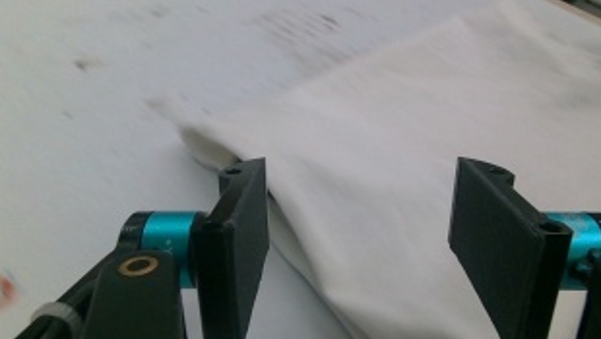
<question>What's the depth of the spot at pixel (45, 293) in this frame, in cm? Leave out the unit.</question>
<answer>14.3</answer>
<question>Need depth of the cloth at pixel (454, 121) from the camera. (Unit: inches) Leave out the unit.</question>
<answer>10.3</answer>
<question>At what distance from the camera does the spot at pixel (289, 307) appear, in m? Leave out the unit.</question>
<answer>0.155</answer>
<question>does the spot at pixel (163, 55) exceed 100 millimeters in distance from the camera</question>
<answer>yes</answer>
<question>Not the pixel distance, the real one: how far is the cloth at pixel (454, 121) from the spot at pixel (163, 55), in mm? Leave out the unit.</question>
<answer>184</answer>
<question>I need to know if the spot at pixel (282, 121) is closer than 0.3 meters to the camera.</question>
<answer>yes</answer>
